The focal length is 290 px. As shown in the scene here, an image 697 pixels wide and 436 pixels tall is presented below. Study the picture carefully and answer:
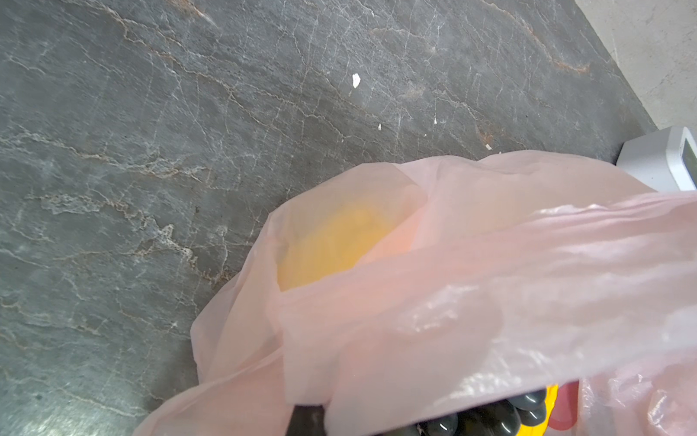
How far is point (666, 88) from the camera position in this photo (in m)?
0.419

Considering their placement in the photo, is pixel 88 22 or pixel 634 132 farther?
pixel 634 132

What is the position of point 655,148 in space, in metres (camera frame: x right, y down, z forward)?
(0.319, -0.068, 0.327)

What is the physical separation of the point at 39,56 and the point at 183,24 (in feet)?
0.220

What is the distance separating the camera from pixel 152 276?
0.430 ft

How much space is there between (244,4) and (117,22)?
0.228ft

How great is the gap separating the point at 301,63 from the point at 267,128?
0.050 meters

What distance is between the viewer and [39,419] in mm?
107

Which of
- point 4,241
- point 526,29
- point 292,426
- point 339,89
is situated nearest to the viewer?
point 292,426

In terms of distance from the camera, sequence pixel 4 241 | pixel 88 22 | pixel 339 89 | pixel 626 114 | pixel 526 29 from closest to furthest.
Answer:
pixel 4 241
pixel 88 22
pixel 339 89
pixel 526 29
pixel 626 114

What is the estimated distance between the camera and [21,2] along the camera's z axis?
121mm

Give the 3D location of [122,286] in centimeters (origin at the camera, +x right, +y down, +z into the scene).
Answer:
(-10.3, 2.9, 12.5)

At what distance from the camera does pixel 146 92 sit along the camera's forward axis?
0.460 feet

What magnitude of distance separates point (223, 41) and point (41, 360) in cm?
16.6

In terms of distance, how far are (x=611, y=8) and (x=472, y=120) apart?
0.310m

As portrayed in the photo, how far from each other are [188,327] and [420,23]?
26.2 cm

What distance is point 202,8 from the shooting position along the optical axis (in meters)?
0.159

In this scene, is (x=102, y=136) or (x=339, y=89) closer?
(x=102, y=136)

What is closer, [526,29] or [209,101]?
[209,101]

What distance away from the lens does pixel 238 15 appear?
16.9cm

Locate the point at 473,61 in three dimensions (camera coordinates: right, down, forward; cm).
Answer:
(10.9, -13.0, 26.4)

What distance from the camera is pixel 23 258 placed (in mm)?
111

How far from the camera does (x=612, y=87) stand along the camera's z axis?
383 mm
